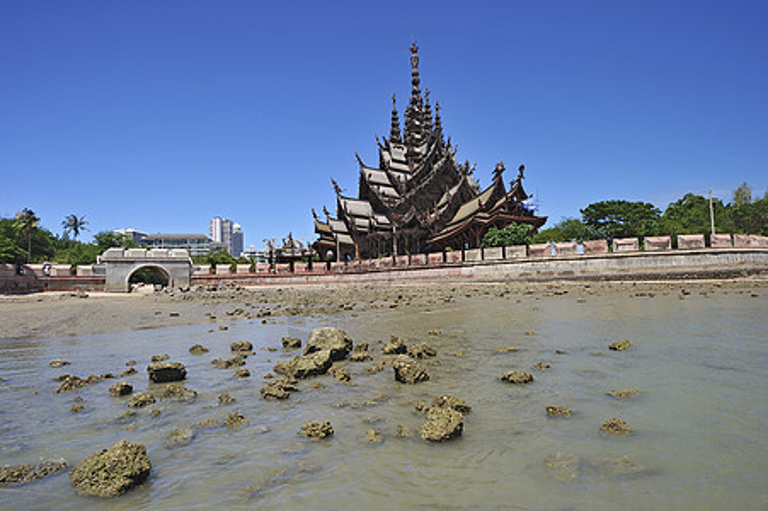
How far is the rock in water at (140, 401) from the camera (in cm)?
481.4
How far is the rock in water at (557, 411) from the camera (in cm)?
383.7
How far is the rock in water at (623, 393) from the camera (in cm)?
430.5
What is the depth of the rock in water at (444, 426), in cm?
348.0
